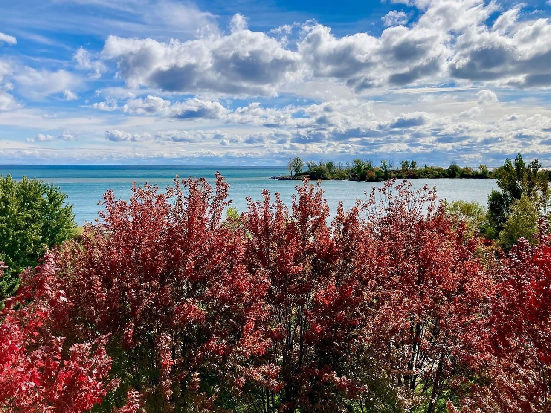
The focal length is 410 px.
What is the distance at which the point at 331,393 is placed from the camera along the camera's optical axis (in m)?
8.53

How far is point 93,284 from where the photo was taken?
8.06 metres

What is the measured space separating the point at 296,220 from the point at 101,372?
5.89 metres

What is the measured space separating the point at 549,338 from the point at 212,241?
6.44m

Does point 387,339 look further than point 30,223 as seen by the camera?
No

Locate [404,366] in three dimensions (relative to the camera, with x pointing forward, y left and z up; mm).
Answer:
(8168, -2521, -3148)

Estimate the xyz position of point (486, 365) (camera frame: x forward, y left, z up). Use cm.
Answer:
(783, -396, -300)

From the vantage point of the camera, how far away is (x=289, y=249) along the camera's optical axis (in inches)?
356

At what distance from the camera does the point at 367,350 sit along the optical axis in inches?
322

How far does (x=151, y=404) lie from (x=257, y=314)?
7.89 ft

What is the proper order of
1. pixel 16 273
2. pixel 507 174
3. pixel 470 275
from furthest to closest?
1. pixel 507 174
2. pixel 16 273
3. pixel 470 275

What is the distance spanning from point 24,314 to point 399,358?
6.56 m

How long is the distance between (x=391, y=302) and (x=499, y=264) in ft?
20.7

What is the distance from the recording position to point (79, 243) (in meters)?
14.7

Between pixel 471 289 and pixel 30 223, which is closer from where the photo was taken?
pixel 471 289

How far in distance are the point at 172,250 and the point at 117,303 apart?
1.43m

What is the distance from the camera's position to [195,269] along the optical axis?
8636 millimetres

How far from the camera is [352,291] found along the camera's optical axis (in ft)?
28.7

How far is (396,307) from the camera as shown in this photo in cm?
828

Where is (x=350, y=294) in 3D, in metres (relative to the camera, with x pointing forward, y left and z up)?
(8.52, -1.54, -1.81)

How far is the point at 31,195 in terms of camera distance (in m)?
22.0

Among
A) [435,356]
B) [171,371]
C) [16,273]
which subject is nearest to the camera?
[171,371]
